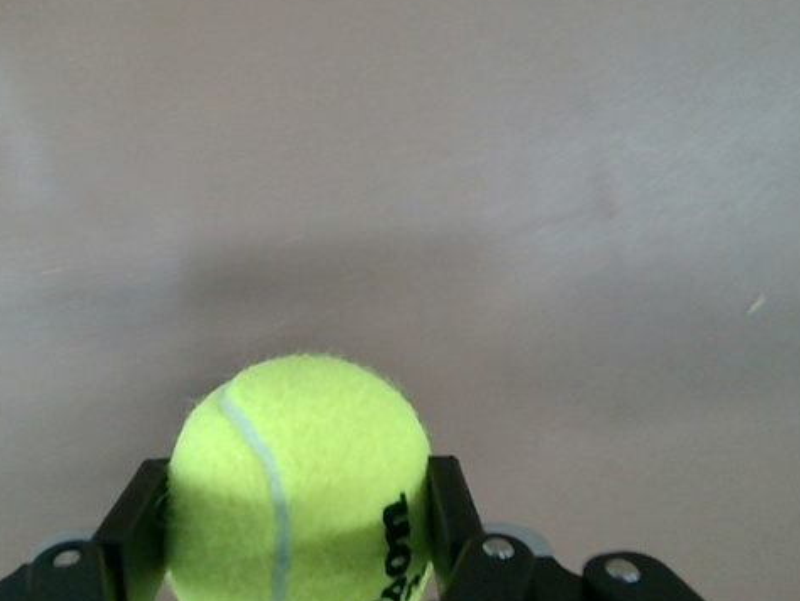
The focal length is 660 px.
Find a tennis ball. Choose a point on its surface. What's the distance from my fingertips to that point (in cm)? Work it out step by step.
Where the fingertips would meet: at (300, 485), depth ≈ 16.4 cm
Tennis ball: at (299, 522), depth ≈ 12.6 cm
Forward = object depth - fingertip depth = 12.6 - 16.4 = -3.8 cm
Right of the fingertips ≈ 0.2 cm
Down from the fingertips ≈ -0.6 cm
Distance = √(forward² + right² + down²) = √((-3.8)² + 0.2² + (-0.6)²) = 3.9 cm
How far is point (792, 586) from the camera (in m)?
0.281
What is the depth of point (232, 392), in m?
0.147
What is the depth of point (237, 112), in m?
0.316
